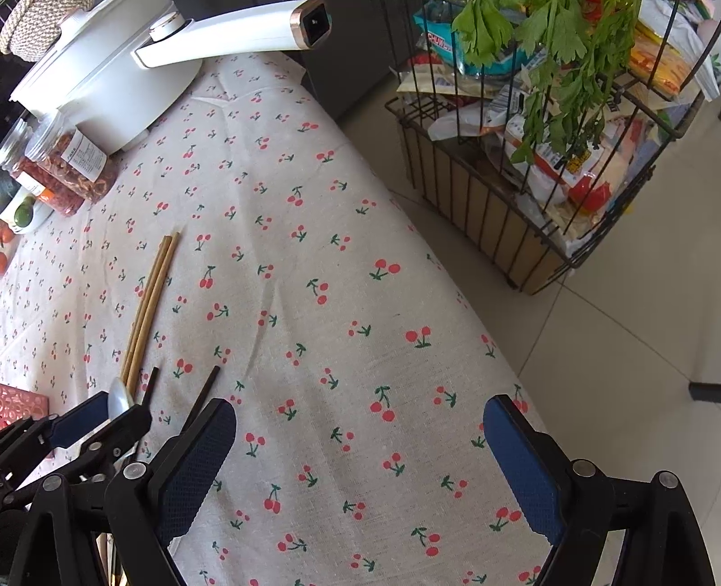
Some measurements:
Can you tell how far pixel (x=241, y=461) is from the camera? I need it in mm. Roughly 176mm from the viewpoint.
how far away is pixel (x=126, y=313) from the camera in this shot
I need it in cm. 22.9cm, roughly.
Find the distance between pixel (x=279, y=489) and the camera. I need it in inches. Roughly 6.5in from the viewpoint.
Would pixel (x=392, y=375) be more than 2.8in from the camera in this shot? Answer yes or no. Yes.
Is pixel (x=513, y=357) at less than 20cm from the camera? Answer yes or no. No.
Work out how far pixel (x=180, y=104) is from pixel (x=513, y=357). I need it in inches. Roughly 23.1in in a straight line.
